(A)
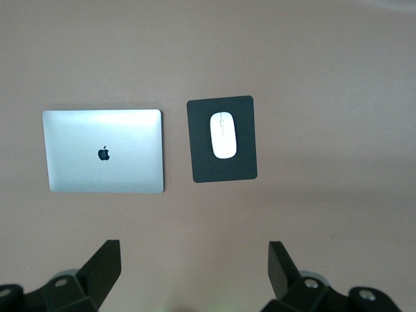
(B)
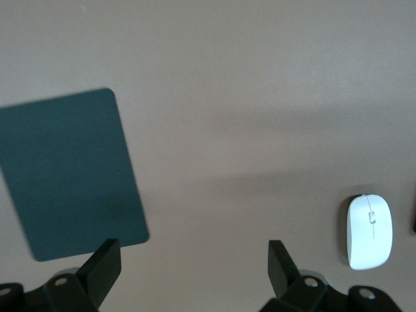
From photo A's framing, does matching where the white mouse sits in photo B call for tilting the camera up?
yes
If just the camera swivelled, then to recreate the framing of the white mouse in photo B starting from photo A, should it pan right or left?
left
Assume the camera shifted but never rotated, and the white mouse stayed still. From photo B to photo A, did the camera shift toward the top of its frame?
no
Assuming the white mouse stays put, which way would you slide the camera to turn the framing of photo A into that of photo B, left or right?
left
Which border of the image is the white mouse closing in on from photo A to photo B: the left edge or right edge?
right edge
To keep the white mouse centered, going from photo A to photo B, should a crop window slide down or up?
down
